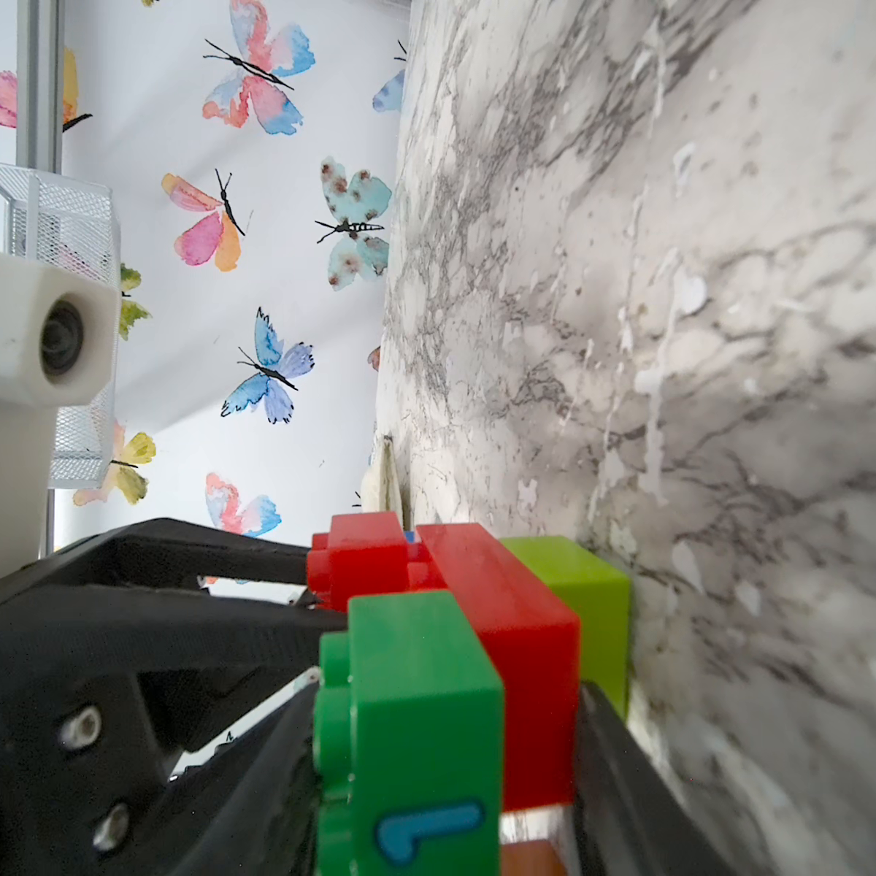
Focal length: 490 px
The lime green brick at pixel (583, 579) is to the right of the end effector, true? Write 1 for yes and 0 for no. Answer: 1
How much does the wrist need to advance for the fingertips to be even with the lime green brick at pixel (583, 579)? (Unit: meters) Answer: I'd say 0.016 m.
